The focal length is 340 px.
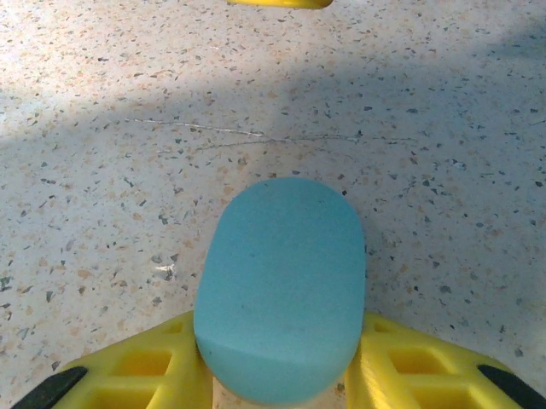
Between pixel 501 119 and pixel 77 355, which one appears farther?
pixel 501 119

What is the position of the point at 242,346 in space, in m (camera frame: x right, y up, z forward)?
(-0.007, -0.031, 0.074)

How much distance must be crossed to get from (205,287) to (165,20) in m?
0.175

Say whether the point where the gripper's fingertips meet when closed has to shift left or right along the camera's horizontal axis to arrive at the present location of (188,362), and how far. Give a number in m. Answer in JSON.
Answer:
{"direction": "left", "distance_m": 0.018}

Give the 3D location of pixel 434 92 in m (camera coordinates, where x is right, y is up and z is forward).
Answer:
(0.071, 0.051, 0.148)

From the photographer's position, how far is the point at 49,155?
143mm

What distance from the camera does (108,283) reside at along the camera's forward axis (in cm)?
11.2

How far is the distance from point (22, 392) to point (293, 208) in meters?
0.095

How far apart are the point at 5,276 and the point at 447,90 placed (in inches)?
7.47

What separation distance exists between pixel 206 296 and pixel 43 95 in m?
0.151

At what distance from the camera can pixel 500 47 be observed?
0.526ft

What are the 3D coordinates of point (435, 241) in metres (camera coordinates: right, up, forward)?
(0.054, -0.011, 0.112)

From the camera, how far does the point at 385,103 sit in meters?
0.146

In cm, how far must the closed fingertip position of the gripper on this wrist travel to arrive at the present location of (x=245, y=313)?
2.0

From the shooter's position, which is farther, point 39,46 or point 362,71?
point 39,46

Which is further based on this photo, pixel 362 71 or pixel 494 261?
pixel 362 71

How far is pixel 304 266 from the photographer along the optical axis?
82mm

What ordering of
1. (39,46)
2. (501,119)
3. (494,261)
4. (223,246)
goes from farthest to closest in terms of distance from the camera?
(39,46) → (501,119) → (494,261) → (223,246)

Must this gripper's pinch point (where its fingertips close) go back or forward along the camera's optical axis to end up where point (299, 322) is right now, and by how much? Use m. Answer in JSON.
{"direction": "back", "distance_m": 0.017}

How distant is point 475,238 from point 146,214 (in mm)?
117

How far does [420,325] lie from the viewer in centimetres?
9.9

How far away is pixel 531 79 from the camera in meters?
0.148

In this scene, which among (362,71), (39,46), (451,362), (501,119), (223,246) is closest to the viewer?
(451,362)

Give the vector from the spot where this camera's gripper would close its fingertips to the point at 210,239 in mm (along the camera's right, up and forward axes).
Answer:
(-24, 24, 25)

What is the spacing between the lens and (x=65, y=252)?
0.118 metres

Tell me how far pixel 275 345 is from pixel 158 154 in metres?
0.097

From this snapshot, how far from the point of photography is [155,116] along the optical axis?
0.495ft
